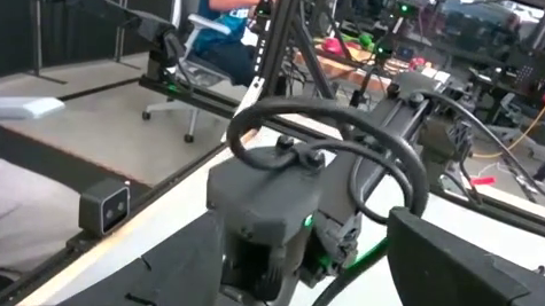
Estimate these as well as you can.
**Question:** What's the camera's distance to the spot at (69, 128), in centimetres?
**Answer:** 222.9 cm

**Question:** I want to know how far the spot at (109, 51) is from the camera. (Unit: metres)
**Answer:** 3.353 m

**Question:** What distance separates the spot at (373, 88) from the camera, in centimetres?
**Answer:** 165.9 cm

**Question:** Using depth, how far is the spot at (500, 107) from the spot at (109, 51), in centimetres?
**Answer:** 403.1 cm

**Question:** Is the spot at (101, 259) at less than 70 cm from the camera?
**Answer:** yep

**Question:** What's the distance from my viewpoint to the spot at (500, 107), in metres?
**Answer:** 4.040 m

